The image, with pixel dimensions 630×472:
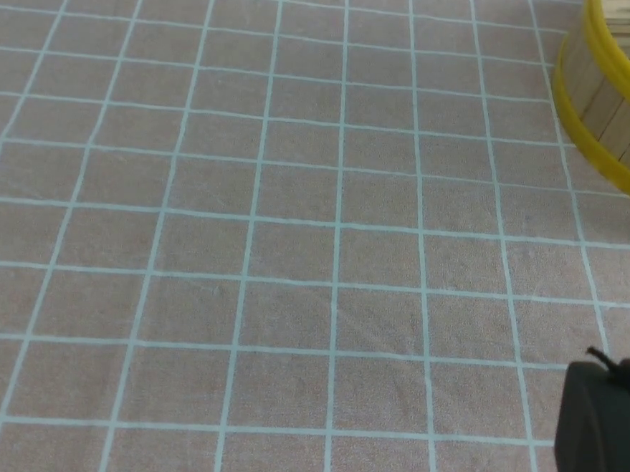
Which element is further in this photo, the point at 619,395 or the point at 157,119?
the point at 157,119

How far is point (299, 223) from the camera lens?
1.194 feet

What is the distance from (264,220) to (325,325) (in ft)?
0.238

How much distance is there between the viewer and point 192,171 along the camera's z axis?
38.1 cm

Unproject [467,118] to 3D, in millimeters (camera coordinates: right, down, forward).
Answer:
(100, -77, 421)

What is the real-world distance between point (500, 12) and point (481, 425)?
0.326 metres

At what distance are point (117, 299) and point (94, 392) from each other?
0.161 ft

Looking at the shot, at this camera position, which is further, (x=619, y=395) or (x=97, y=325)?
(x=97, y=325)

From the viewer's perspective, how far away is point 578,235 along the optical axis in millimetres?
371

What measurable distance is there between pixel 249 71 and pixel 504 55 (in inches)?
7.17

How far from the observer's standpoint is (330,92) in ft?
1.399

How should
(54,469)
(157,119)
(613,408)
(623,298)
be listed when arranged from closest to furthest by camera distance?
1. (613,408)
2. (54,469)
3. (623,298)
4. (157,119)

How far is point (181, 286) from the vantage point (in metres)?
0.337

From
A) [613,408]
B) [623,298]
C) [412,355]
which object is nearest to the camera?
[613,408]

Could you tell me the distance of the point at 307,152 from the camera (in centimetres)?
39.5

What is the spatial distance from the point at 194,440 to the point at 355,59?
27.6 cm

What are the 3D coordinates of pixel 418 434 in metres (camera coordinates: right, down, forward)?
(0.048, 0.093, 0.298)

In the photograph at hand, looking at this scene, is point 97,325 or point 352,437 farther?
point 97,325

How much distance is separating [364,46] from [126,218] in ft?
0.682

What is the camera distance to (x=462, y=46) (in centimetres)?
46.3

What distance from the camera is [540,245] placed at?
0.365 metres

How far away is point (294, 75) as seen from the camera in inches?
17.04

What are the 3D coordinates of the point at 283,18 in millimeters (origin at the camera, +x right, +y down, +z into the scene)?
(-22, -154, 466)
